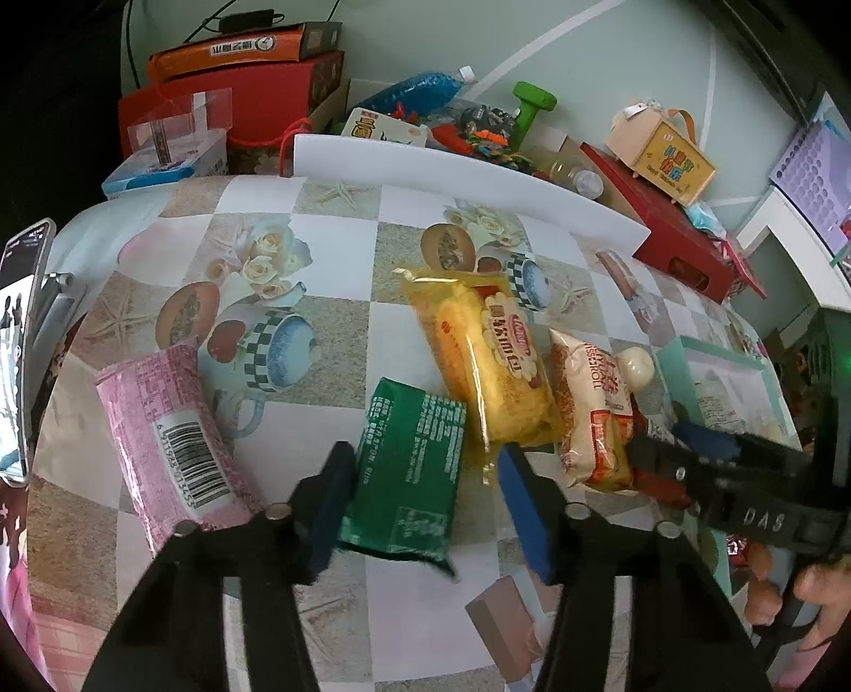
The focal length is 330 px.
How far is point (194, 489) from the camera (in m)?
0.09
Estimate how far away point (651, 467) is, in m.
0.13
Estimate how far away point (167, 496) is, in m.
0.08
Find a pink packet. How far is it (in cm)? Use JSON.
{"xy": [170, 437], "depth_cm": 9.1}
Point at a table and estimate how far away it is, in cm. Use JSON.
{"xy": [341, 384], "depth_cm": 15.7}
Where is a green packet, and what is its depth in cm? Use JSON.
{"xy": [410, 469], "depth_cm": 12.0}
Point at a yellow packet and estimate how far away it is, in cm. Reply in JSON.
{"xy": [490, 362], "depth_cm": 13.3}
